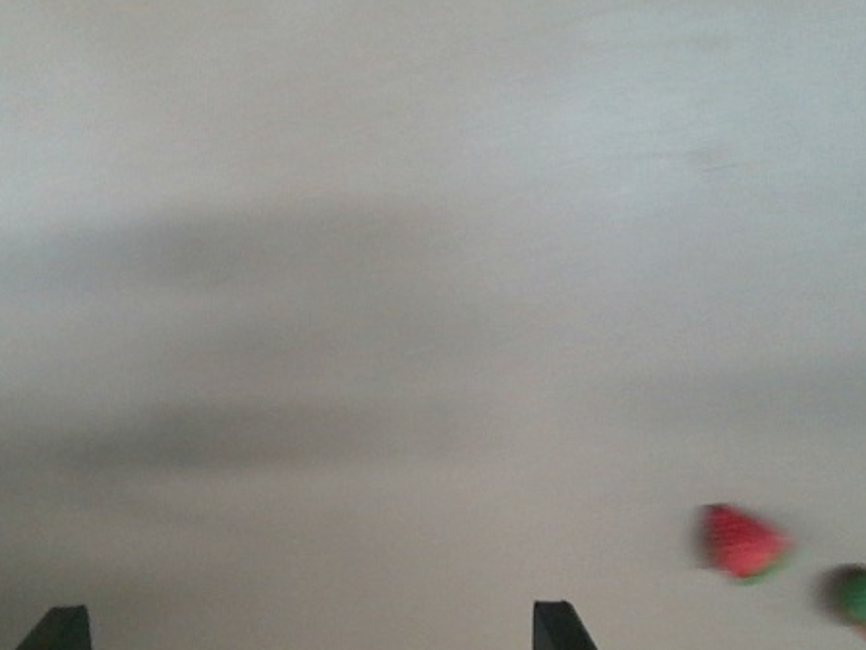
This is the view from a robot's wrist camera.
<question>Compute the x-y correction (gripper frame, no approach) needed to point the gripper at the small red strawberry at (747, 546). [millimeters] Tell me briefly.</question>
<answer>Shift 191 mm to the right and 56 mm down.</answer>
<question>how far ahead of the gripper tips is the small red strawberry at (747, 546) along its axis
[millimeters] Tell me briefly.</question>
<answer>Close to 173 mm.</answer>
